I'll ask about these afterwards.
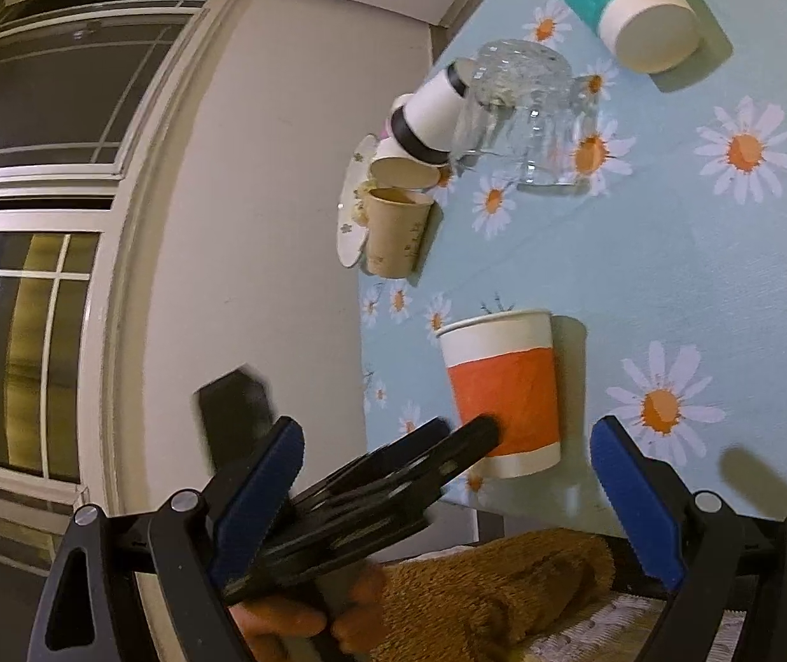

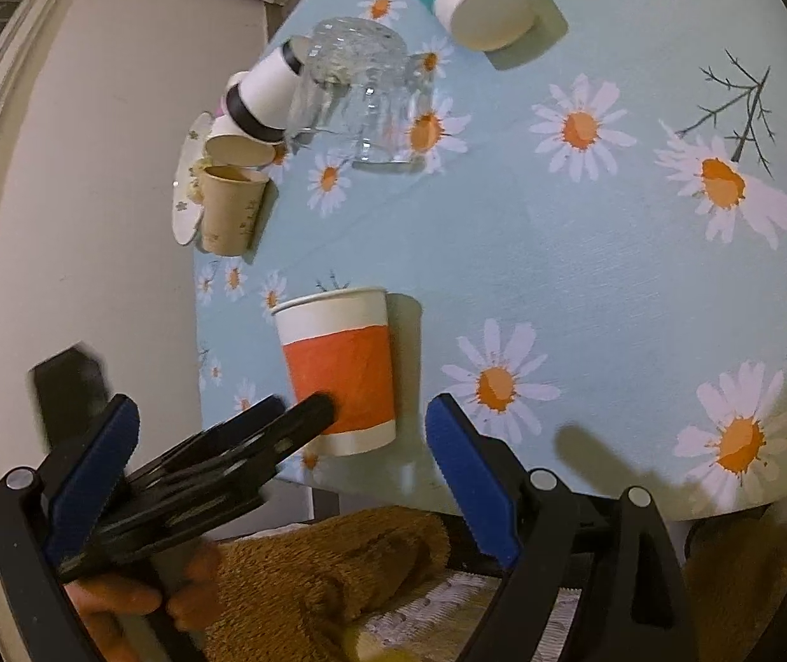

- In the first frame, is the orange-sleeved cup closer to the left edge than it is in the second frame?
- no
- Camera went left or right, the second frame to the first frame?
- left
